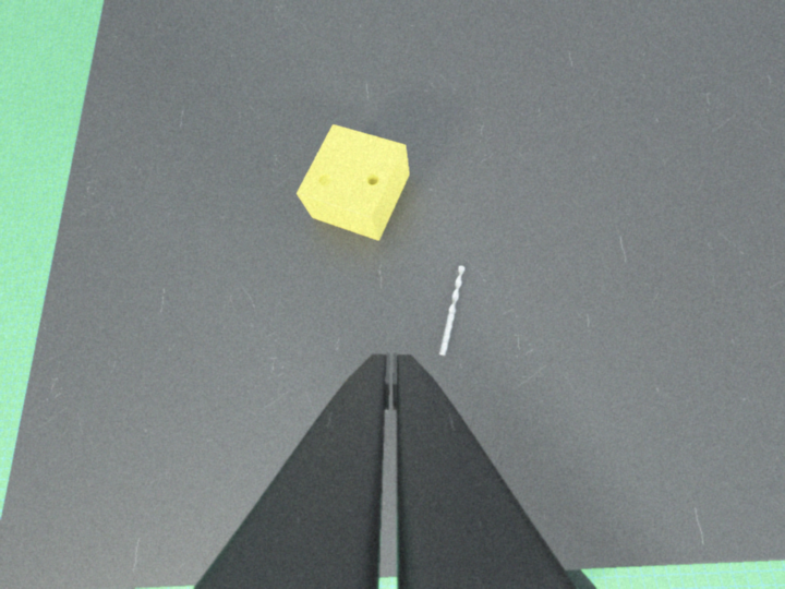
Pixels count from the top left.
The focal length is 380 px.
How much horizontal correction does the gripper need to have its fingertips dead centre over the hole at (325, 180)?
about 16 cm

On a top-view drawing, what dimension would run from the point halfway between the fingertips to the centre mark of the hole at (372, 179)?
about 15 cm

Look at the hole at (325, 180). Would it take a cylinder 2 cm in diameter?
nope

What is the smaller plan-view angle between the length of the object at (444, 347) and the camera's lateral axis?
about 75 deg

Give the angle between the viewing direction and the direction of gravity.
about 18 deg

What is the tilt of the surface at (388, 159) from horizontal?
about 0 deg

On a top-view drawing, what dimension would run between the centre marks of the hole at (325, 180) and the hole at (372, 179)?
about 4 cm

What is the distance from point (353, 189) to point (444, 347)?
about 13 cm

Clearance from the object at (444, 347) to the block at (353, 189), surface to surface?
about 7 cm

